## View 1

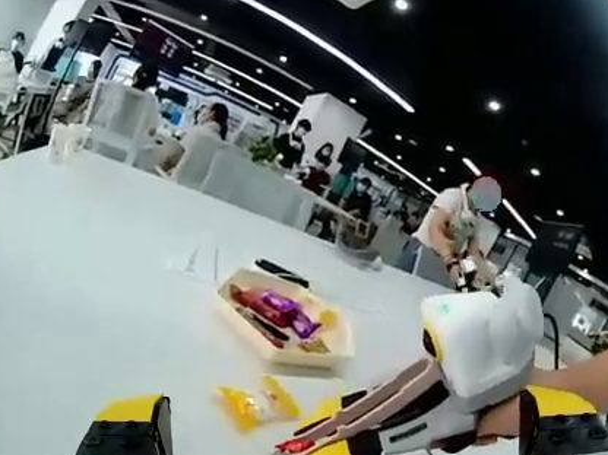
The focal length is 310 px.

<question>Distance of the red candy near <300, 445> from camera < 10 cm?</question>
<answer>nope</answer>
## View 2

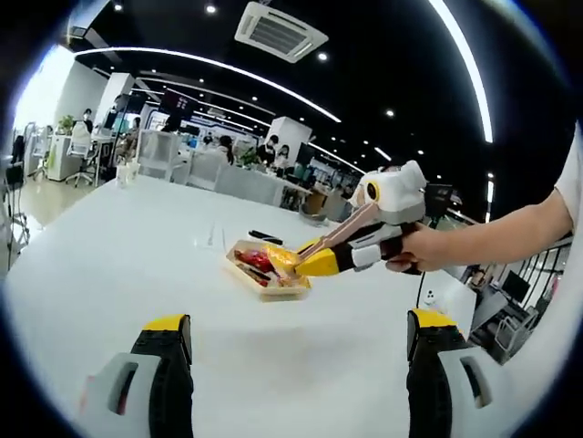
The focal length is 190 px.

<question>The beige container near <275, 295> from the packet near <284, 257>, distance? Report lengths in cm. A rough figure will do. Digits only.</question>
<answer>20</answer>
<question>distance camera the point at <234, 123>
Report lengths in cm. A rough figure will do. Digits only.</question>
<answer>547</answer>
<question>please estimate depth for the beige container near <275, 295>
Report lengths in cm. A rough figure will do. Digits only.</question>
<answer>39</answer>
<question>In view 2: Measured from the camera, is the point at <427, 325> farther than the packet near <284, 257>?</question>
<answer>nope</answer>
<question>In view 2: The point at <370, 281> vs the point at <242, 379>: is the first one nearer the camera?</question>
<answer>nope</answer>
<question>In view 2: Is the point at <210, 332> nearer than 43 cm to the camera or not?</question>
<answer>yep</answer>
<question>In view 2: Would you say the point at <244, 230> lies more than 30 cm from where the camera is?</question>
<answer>yep</answer>
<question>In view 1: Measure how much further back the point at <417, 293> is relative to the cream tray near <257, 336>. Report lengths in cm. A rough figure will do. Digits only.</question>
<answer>77</answer>
